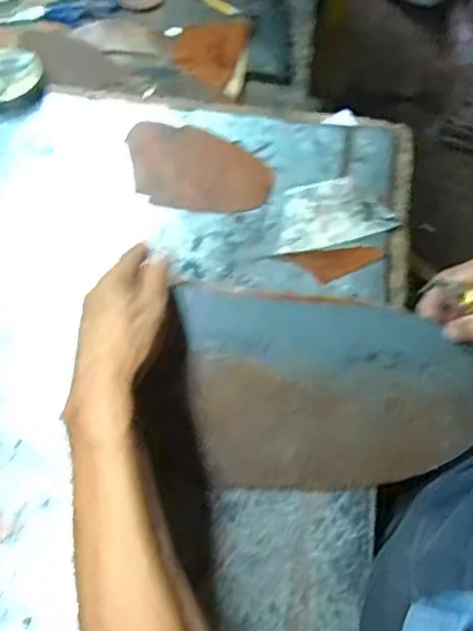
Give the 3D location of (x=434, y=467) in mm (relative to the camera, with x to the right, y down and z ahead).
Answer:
(155, 119, 492)

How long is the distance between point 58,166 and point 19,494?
320 millimetres

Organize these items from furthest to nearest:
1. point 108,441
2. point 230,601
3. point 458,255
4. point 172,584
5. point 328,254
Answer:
point 458,255
point 328,254
point 230,601
point 108,441
point 172,584

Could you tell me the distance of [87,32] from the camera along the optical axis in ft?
2.458

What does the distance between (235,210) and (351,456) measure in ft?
0.885

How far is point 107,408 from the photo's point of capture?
374 mm

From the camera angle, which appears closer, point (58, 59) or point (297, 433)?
point (297, 433)

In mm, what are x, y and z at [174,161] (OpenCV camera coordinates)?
(-65, -160, 641)

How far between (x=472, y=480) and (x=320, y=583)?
145mm

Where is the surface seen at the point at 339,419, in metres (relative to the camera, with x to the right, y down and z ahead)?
(0.081, 0.082, 0.492)

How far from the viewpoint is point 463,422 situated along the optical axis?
1.598 feet

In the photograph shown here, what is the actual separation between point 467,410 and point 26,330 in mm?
380

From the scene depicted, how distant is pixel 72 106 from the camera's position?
0.672m

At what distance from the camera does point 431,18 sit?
1.909 meters

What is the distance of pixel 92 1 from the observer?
2.474ft

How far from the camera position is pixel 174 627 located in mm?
305

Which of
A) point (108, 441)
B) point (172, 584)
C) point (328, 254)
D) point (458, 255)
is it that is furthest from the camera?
point (458, 255)

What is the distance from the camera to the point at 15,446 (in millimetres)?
513

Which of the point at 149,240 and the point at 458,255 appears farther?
the point at 458,255

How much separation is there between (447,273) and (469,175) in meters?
1.430

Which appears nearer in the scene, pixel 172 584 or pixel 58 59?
pixel 172 584

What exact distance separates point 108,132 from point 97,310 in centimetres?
30.7

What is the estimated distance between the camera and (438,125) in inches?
67.89
